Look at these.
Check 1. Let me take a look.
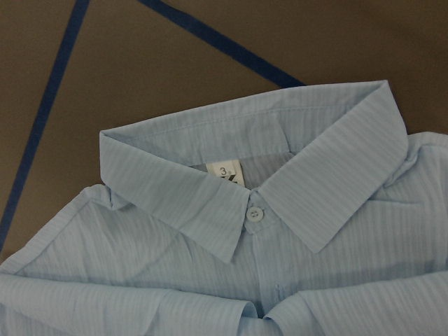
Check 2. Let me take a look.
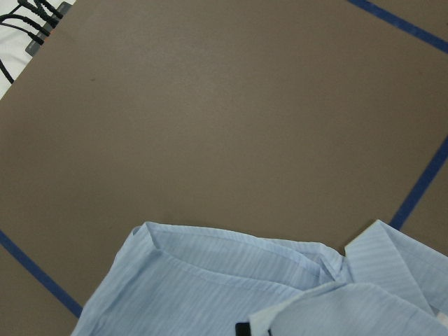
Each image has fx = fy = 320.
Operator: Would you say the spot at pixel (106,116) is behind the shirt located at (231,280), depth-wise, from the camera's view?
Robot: yes
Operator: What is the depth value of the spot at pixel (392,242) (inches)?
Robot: 10.6 inches
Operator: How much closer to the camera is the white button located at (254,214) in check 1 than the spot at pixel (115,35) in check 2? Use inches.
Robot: 4.3 inches
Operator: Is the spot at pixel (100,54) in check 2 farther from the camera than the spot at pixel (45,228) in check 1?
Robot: yes
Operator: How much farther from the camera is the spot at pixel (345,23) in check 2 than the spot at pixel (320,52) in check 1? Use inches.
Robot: 4.2 inches
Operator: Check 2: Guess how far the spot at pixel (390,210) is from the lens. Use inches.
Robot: 10.9 inches
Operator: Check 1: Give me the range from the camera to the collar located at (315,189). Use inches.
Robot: 9.0 inches
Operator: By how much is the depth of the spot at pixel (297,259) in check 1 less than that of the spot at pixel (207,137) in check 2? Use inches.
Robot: 2.8 inches
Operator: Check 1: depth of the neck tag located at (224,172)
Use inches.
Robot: 9.4 inches
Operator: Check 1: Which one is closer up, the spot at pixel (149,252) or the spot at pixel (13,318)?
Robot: the spot at pixel (149,252)
